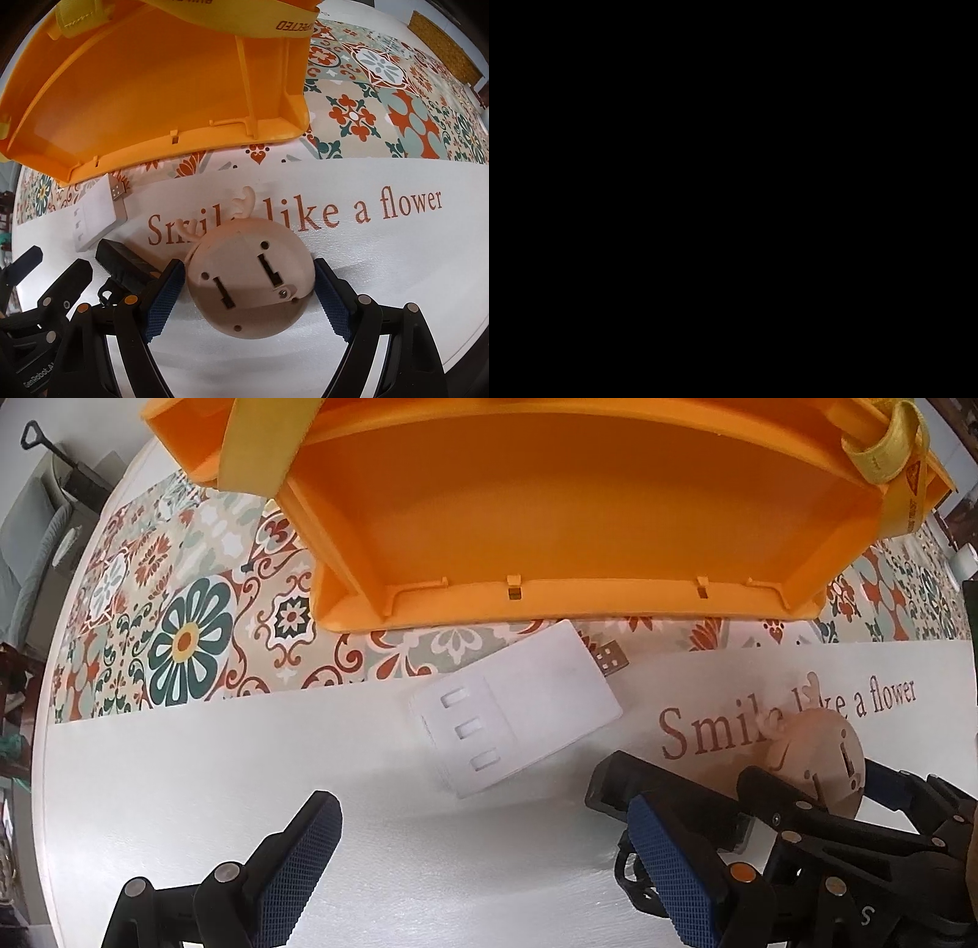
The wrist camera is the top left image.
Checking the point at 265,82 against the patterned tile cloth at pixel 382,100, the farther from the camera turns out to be the patterned tile cloth at pixel 382,100.
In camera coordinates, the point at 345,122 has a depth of 0.135 m.
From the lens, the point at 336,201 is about 0.125 m away.
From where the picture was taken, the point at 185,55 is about 0.062 m away.
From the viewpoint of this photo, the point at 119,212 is 0.134 m away.
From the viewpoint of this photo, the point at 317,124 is 0.137 m away.
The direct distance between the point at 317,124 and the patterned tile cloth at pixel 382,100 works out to 0.096 m.
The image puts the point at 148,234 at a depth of 0.137 m.
